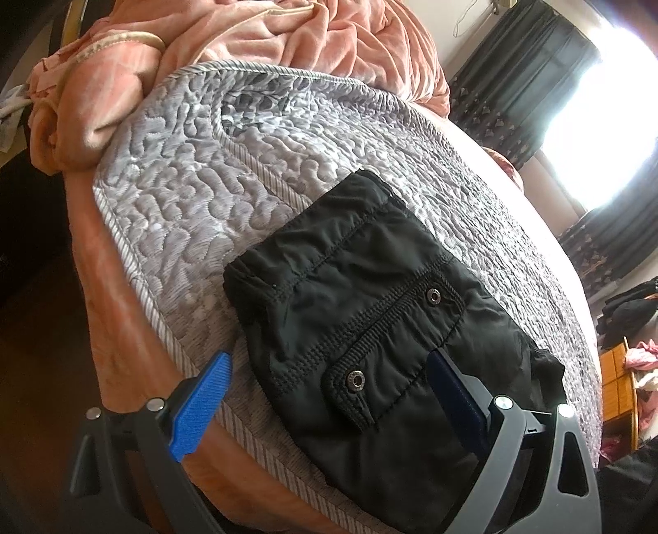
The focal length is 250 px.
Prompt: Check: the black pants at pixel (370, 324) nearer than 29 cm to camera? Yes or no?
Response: yes

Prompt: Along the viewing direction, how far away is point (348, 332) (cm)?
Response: 14.1 cm

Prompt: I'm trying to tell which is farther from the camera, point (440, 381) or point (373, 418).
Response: point (373, 418)

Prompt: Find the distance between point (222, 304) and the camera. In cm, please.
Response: 15.2 cm

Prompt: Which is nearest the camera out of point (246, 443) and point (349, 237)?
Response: point (246, 443)

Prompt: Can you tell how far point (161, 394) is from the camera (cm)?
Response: 11.8 cm

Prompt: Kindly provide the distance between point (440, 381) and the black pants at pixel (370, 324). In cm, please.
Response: 6.2 cm

